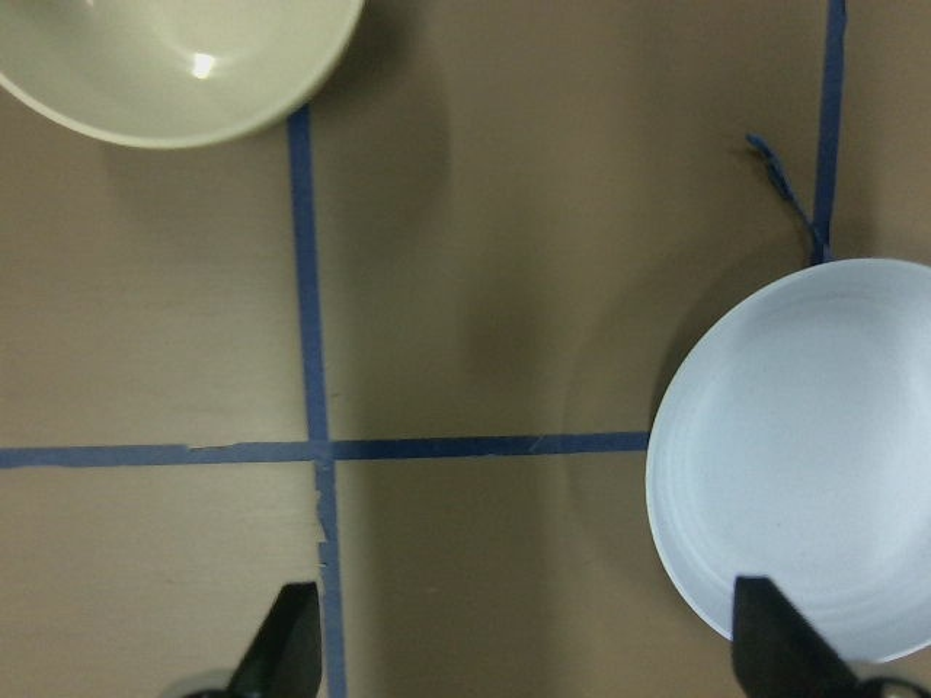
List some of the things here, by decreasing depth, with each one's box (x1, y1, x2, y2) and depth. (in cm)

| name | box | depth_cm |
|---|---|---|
| white bowl | [646, 259, 931, 660] | 33.6 |
| white bowl | [0, 0, 364, 148] | 27.4 |

